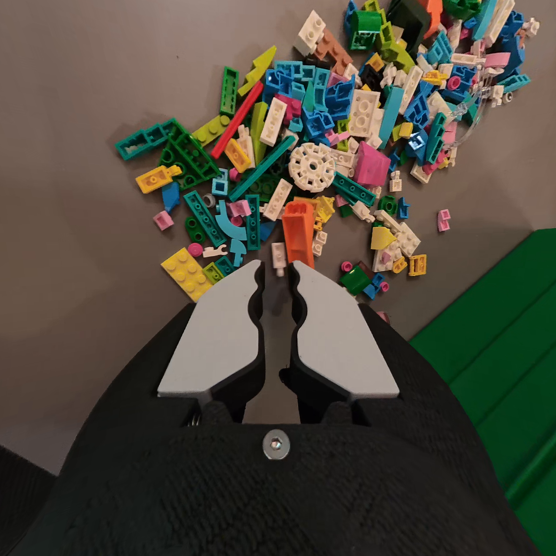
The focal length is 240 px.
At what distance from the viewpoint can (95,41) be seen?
0.113 meters

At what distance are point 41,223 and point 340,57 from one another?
0.190 meters

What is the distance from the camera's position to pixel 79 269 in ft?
0.411

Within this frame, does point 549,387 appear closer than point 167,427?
No

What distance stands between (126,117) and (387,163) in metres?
0.152

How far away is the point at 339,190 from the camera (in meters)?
0.157

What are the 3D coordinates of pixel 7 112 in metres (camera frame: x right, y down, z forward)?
(-0.120, -0.073, 0.107)

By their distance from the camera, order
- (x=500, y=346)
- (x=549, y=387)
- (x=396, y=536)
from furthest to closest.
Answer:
(x=500, y=346)
(x=549, y=387)
(x=396, y=536)

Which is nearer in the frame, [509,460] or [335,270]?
[509,460]

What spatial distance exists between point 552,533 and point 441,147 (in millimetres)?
209

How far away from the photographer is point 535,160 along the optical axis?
0.222 m

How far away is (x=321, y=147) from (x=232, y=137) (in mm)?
51

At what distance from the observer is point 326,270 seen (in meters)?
0.172

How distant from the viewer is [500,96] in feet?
0.603

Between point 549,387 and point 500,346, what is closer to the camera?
point 549,387

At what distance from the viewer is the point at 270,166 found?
13.3 centimetres

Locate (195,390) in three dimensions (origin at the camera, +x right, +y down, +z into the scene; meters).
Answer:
(-0.022, 0.030, 0.064)

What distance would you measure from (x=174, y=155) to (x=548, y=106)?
12.72 inches

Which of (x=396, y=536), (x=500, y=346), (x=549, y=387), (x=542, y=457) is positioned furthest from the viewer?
(x=500, y=346)

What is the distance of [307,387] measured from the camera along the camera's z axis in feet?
0.236

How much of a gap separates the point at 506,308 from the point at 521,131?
160mm

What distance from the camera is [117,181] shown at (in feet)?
0.408

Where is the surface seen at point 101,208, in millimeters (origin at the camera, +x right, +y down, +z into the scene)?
(-91, -35, 124)
